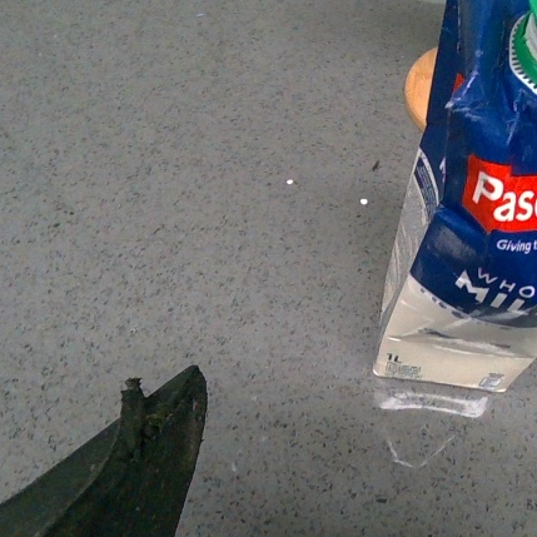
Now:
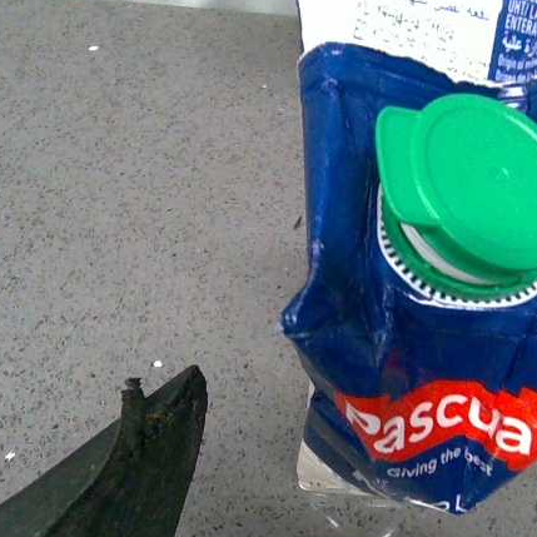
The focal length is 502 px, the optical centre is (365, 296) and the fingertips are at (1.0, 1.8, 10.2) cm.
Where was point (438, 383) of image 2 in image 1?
out of view
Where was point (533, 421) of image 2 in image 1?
out of view
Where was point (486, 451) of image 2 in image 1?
out of view
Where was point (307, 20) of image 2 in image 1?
out of view
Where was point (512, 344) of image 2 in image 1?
out of view
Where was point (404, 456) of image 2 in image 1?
[512, 228]
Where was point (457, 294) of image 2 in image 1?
out of view
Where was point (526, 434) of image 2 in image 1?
out of view
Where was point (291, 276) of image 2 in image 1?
[369, 208]
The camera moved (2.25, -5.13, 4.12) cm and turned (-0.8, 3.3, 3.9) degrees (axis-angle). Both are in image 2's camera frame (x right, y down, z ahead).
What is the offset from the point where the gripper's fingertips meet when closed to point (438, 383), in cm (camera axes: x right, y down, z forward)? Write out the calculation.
In image 1: out of view, so can't triangulate
Depth by eye ≈ 9.0 cm
Right of the camera = (x − centre x) × depth ÷ focal length = (438 − 365) × 9.0 ÷ 502 = 1.3 cm
Down from the camera = (y − centre y) × depth ÷ focal length = (383 − 296) × 9.0 ÷ 502 = 1.6 cm
From the fingertips = (right, down, depth) − fingertips = (1.3, 1.6, 9.0) − (1.0, 1.8, 10.2) = (0.3, -0.2, -1.2) cm
Would closing now pinch that exact spot? yes
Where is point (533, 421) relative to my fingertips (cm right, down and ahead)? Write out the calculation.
In image 1: out of view, so can't triangulate
Depth by eye ≈ 8.7 cm
Right of the camera = (x − centre x) × depth ÷ focal length = (533 − 365) × 8.7 ÷ 502 = 2.9 cm
Down from the camera = (y − centre y) × depth ÷ focal length = (421 − 296) × 8.7 ÷ 502 = 2.2 cm
From the fingertips = (right, down, depth) − fingertips = (2.9, 2.2, 8.7) − (1.0, 1.8, 10.2) = (1.9, 0.4, -1.5) cm
Would closing now pinch that exact spot? yes
